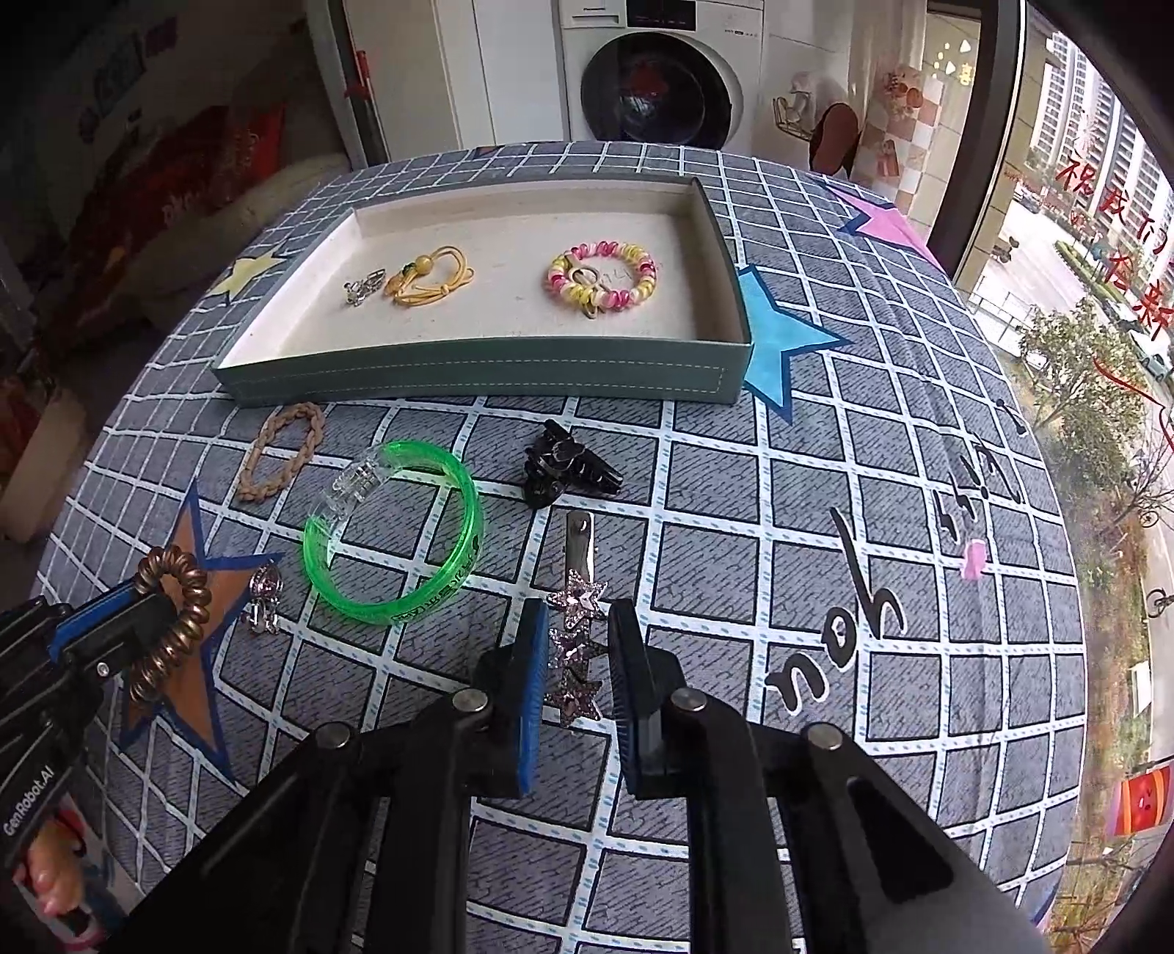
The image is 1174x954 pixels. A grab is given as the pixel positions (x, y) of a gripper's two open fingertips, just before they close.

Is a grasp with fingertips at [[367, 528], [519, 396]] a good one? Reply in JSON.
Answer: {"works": false, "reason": "blocked"}

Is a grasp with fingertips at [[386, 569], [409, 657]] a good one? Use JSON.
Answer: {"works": true}

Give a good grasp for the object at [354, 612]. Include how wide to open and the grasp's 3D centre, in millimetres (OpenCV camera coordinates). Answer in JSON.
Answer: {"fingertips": [[313, 605], [470, 454]], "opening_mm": 90, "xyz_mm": [-74, 11, 169]}

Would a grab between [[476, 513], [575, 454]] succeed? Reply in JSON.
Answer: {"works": false, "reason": "blocked"}

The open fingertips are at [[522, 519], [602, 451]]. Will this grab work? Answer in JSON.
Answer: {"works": true}

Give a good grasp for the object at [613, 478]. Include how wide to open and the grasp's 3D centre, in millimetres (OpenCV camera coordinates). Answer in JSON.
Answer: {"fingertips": [[510, 516], [604, 443]], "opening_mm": 49, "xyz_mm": [-6, -9, 175]}

